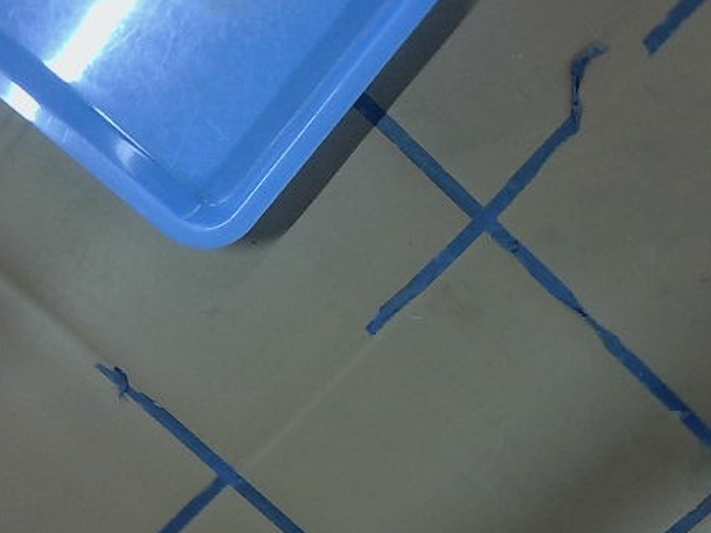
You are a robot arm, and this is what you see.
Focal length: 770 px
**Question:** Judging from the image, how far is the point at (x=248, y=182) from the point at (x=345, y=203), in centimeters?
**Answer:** Just about 6.0 cm.

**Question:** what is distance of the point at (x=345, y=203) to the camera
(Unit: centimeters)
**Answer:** Its depth is about 47.2 cm.

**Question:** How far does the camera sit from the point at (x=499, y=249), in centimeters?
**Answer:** About 46.6 cm.

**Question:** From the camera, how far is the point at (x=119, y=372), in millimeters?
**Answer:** It's roughly 509 mm from the lens.

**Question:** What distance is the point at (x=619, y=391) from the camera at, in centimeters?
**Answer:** 47.2 cm, roughly.

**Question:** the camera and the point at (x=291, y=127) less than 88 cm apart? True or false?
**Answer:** true

